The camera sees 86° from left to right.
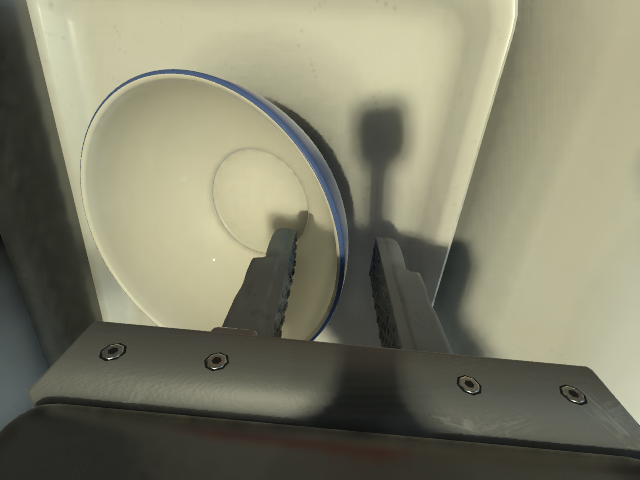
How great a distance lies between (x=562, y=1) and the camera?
0.140 metres

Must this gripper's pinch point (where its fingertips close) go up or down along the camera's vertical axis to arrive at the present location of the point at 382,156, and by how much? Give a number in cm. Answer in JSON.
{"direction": "up", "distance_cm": 5.1}

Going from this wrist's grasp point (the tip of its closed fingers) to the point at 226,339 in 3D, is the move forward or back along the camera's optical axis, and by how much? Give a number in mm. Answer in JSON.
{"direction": "back", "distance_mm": 89}

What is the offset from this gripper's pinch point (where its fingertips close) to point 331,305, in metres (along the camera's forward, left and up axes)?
(-0.011, 0.002, -0.023)

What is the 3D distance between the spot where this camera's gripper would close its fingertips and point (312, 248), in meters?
0.043

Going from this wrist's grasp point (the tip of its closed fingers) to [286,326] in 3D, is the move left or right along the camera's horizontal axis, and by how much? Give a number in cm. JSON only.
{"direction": "left", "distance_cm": 2.6}

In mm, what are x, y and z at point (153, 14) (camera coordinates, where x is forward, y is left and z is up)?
(203, 98, 133)

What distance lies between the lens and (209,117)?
0.185 metres

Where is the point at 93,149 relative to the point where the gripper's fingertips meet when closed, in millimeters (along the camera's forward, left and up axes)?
(10, 121, 51)

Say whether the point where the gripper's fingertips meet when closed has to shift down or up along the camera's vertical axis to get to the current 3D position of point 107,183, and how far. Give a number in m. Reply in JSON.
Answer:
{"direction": "up", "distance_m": 0.037}

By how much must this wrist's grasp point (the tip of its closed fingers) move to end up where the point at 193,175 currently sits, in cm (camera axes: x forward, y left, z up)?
(5.4, 8.6, 4.6)

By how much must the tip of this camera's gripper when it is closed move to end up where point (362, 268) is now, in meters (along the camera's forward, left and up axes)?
(0.056, -0.020, -0.013)

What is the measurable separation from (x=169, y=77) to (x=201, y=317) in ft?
0.455

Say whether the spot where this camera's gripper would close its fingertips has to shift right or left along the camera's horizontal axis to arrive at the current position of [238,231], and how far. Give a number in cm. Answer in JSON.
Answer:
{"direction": "left", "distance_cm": 6.2}

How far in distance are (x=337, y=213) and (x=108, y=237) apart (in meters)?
0.145

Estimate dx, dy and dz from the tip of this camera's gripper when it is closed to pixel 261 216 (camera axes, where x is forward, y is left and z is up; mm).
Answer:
(59, 44, 21)

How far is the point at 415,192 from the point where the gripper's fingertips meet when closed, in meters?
0.060

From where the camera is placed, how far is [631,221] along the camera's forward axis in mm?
161

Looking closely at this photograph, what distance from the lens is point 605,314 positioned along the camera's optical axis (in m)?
0.181

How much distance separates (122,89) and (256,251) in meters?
0.119
